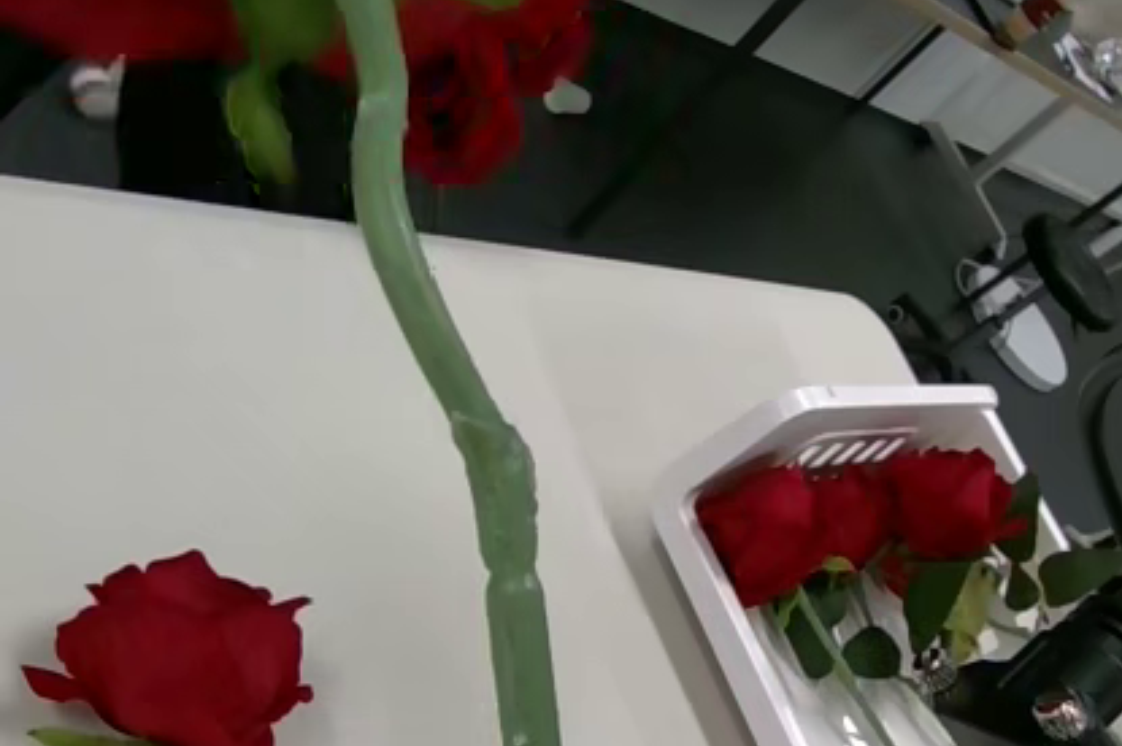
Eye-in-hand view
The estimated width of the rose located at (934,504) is 2.6 inches.
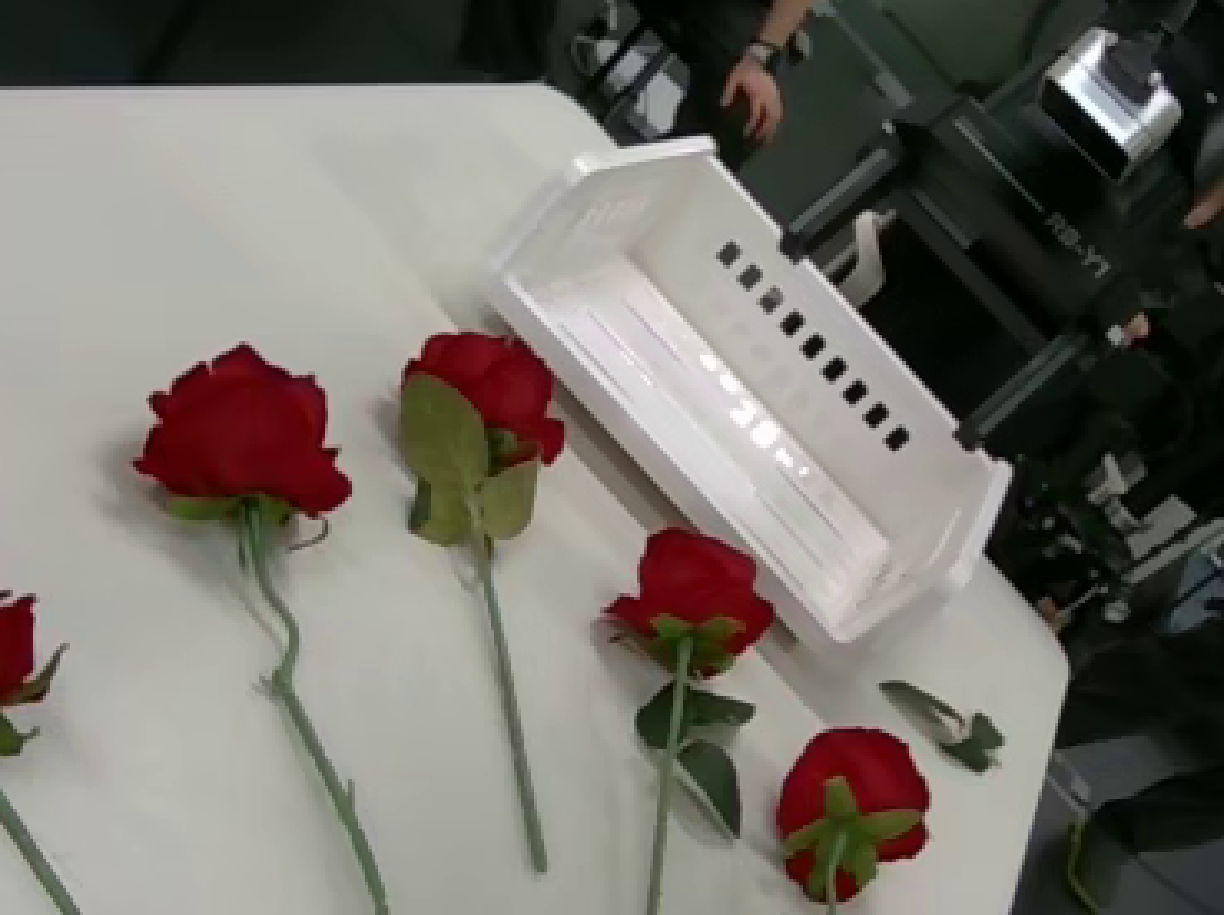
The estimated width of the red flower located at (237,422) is 2.8 inches.
